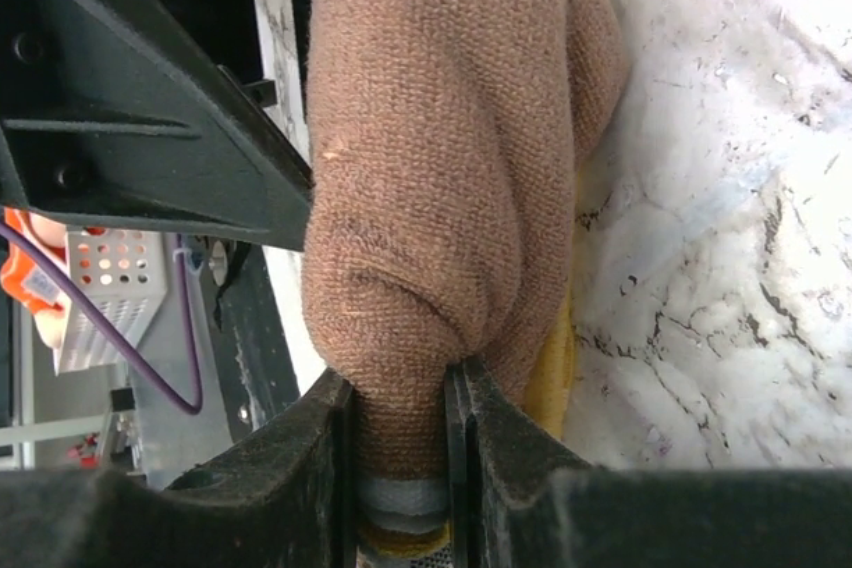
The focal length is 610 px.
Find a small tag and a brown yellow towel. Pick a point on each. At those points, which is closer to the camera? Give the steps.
Small tag: at (32, 287), depth ≈ 58.1 cm
Brown yellow towel: at (468, 57), depth ≈ 11.6 cm
Comparison: 11.6 < 58.1
Closer: brown yellow towel
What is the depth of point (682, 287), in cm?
13.4
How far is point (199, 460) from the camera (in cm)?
49.5
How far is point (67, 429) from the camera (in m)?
1.835
